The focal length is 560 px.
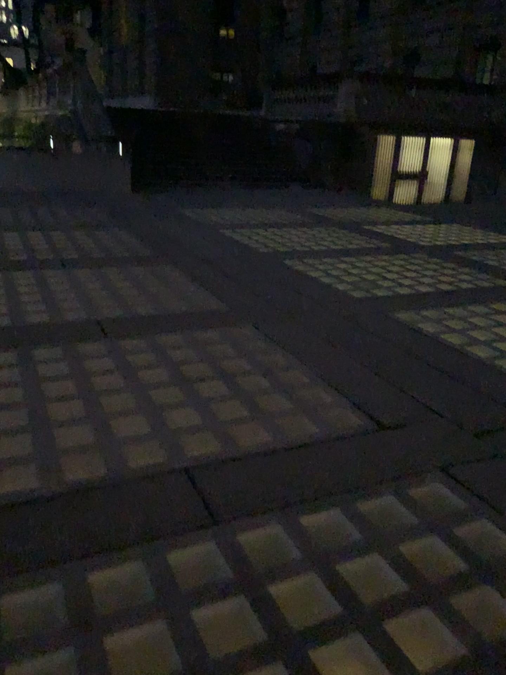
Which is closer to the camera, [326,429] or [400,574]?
[400,574]

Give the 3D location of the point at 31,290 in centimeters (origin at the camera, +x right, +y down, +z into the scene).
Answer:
(-188, -34, 479)

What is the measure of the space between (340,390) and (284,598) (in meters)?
1.71

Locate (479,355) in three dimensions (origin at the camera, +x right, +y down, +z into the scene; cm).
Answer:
(166, 19, 410)

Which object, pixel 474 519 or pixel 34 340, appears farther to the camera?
pixel 34 340

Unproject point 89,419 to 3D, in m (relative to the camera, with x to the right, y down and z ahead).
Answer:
(-0.83, 0.46, 2.88)

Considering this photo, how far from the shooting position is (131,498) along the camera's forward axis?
229 centimetres

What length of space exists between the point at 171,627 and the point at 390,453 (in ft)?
4.64

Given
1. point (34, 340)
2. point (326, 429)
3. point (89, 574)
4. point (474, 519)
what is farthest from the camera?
point (34, 340)

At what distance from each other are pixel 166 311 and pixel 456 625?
129 inches

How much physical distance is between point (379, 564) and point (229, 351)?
6.82 feet

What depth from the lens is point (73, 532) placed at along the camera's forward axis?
2057 mm

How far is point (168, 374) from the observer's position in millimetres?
3465

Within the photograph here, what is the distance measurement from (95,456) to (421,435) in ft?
5.39

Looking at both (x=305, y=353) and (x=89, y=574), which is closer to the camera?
(x=89, y=574)

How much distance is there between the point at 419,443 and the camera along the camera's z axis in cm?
285

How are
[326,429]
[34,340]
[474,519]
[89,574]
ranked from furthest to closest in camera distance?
[34,340] → [326,429] → [474,519] → [89,574]

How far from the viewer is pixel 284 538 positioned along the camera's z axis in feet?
6.94

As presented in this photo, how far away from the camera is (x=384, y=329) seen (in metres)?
4.58

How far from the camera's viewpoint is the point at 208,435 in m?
2.83

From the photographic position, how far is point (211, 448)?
271 centimetres

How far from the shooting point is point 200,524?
2.16 m

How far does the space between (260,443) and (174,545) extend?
32.7 inches
